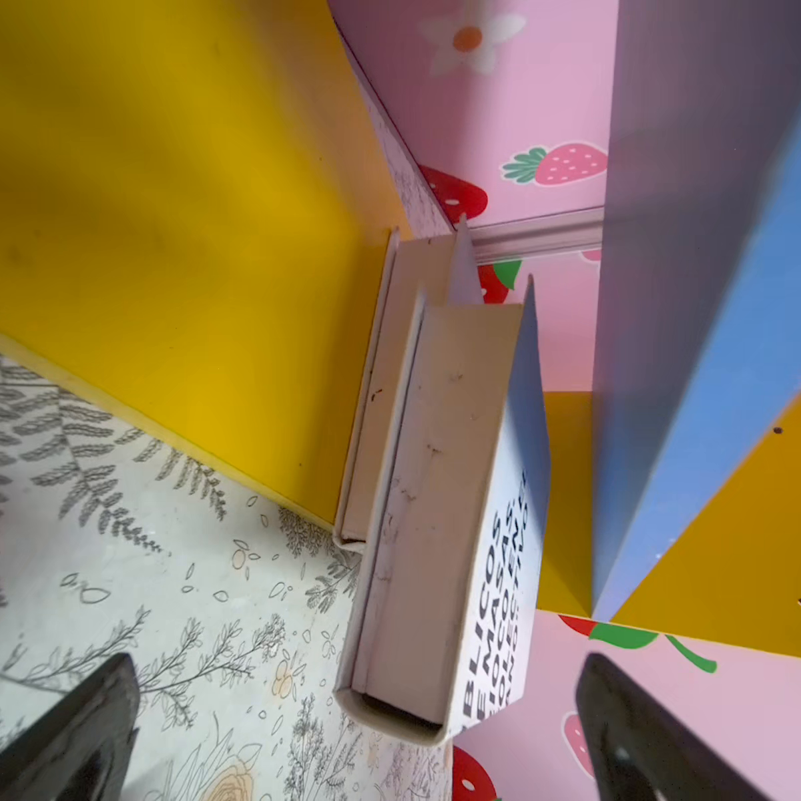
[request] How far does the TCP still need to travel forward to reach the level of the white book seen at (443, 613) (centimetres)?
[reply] ~4.4 centimetres
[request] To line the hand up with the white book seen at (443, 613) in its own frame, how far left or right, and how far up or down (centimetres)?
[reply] right by 2.9 centimetres; down by 3.2 centimetres
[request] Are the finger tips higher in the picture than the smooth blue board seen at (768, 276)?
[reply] no
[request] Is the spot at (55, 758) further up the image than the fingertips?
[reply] no
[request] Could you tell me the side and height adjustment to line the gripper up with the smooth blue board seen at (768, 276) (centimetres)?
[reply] right by 4.2 centimetres; up by 8.0 centimetres
